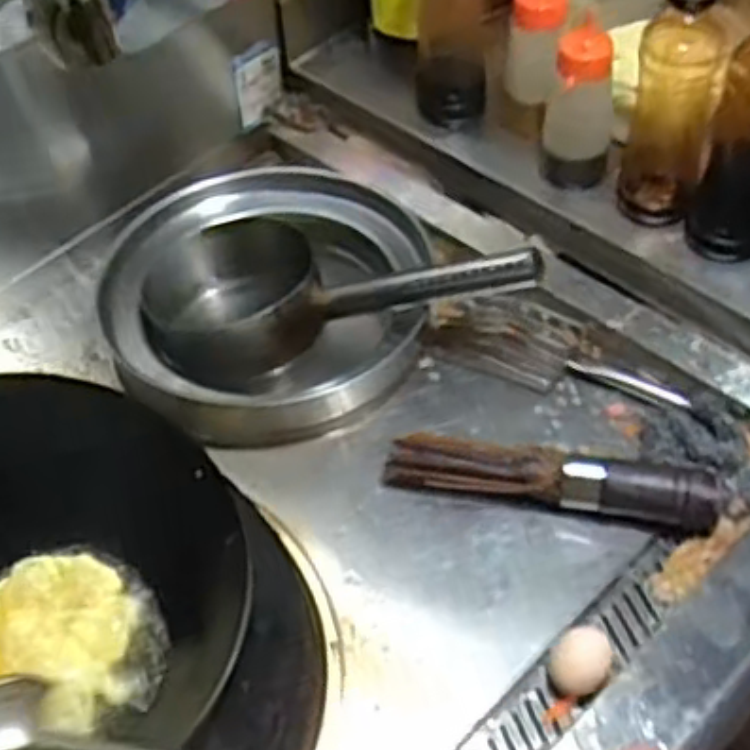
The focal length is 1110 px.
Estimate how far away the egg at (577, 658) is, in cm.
82.7
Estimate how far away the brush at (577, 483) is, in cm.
91.0
